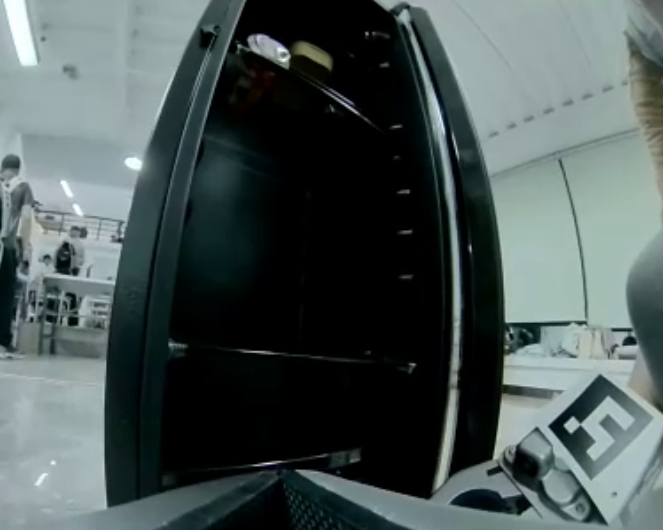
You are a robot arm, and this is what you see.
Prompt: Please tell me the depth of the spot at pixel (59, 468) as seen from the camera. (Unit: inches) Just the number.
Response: 10

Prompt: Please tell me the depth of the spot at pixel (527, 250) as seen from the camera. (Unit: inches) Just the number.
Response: 118

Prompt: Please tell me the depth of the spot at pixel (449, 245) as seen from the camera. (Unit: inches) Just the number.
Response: 15

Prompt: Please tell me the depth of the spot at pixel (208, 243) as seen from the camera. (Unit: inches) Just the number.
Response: 18

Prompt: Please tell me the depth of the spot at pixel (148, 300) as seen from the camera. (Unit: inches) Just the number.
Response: 5

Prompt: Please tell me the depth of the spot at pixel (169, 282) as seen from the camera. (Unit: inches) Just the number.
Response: 6

